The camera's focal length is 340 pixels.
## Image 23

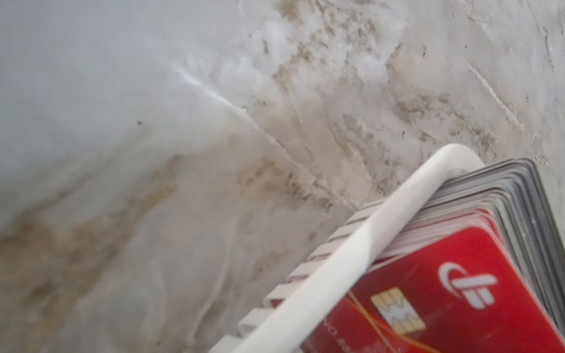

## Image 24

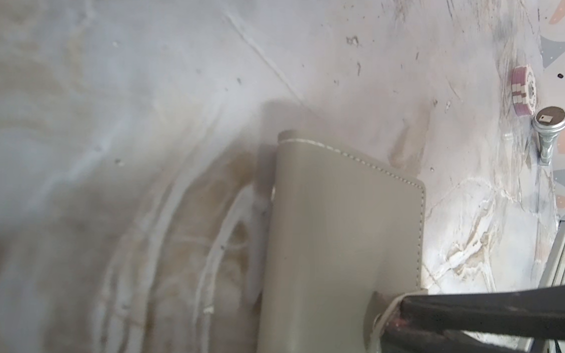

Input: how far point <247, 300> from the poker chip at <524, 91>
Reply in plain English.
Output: Around 11.2 inches, point to point.
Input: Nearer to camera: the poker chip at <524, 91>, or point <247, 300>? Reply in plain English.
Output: Point <247, 300>.
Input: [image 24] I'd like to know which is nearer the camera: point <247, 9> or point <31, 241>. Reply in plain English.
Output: The closer one is point <31, 241>.
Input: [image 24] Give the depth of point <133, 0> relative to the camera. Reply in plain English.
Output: Point <133, 0> sits about 3.3 inches away.
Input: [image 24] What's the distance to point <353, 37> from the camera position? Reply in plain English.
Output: About 5.2 inches.
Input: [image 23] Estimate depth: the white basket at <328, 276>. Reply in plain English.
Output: Roughly 2.4 inches.
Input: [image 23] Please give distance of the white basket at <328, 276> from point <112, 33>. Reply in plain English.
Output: They're about 2.9 inches apart.
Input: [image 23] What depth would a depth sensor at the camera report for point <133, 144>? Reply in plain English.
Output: Estimated at 3.4 inches.
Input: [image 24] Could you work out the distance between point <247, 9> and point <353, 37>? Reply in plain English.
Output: It comes to 1.9 inches.
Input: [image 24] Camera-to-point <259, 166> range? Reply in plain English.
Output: About 3.9 inches from the camera.
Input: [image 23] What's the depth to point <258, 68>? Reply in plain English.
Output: Point <258, 68> sits about 4.3 inches away.
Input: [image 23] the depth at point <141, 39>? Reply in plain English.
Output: I'd say 3.7 inches.
